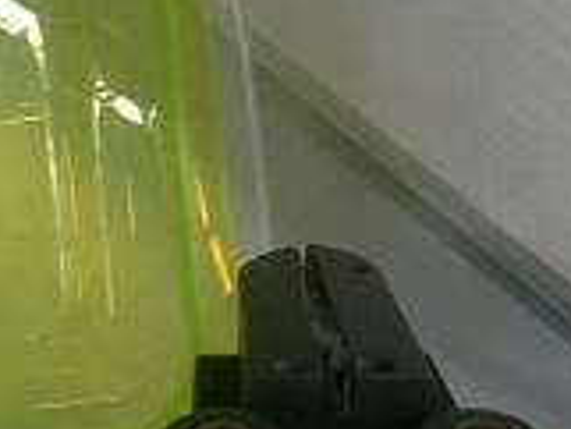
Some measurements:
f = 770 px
Question: Please tell me the depth of point (225,267) as seen from the camera.
Options: 9.6 in | 6.1 in | 15.2 in | 3.9 in
Answer: 6.1 in

Question: How far into the scene is point (555,232), counting from the camera?
Options: 3.2 in | 5.8 in
Answer: 5.8 in

Question: Is point (264,331) further away from the camera than point (23,352)?
Options: No | Yes
Answer: No

Question: How much distance lies between point (154,242) and point (555,232), point to point?
Options: 9.0 in | 3.0 in | 1.8 in | 5.2 in
Answer: 3.0 in

Question: depth from camera for point (547,335)
Options: 2.6 in | 4.0 in | 6.2 in | 9.5 in
Answer: 6.2 in

Question: How far is point (494,8) from where the picture was taken?
Options: 6.2 in | 11.0 in
Answer: 6.2 in

Question: For this image, determine the depth of point (154,242).
Options: 4.0 in | 6.1 in
Answer: 6.1 in

